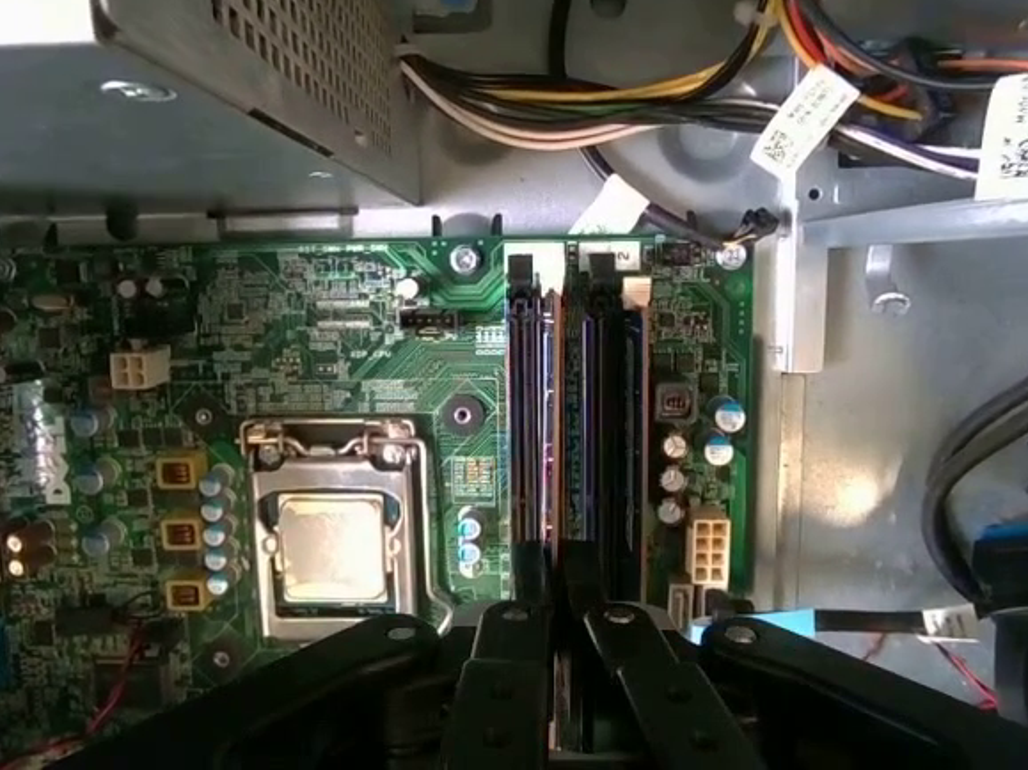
Before I do anything, I need to know how wide the silver square processor at (332, 534) is. I need it in centimeters. No need to be exact. Return JSON.
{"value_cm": 3}

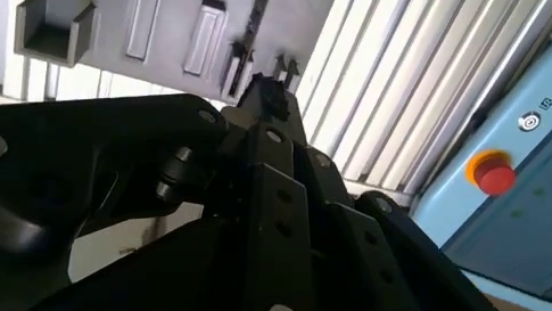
Before I do anything, I need to know how wide the red button at (495, 176) is. I need it in centimeters. No need to be exact. Return JSON.
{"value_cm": 3}

